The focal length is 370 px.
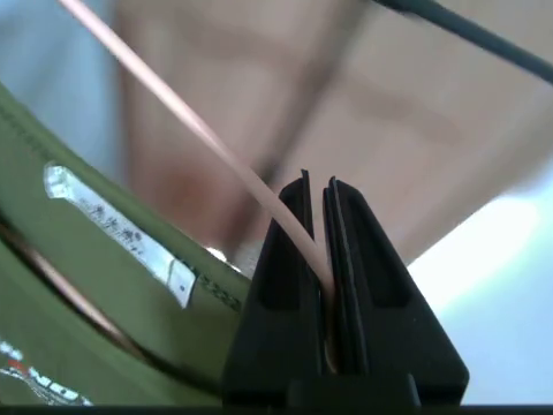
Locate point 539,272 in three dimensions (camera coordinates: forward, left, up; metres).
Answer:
(0.775, -0.574, -0.142)

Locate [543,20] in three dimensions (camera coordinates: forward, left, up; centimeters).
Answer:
(70.6, -53.1, 37.3)

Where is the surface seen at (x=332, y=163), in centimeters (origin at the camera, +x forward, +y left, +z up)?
(100.8, -15.5, 12.1)

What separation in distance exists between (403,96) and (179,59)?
0.499 meters

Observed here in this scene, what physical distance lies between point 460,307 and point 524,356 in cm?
18.8

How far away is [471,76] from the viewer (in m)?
0.810

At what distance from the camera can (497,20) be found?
0.713 meters

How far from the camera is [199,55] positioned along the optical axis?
0.747 meters

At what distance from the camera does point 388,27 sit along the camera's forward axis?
27.99 inches

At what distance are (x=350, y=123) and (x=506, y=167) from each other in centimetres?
39.5

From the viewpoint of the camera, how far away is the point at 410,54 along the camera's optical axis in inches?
30.07

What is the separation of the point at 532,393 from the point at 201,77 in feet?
3.131

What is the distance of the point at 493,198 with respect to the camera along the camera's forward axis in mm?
909

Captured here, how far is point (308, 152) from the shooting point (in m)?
0.969

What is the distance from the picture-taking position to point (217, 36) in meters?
0.715

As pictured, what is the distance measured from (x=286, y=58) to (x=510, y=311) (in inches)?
29.41

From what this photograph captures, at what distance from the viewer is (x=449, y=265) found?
3.237 feet

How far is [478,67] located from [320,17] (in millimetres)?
378
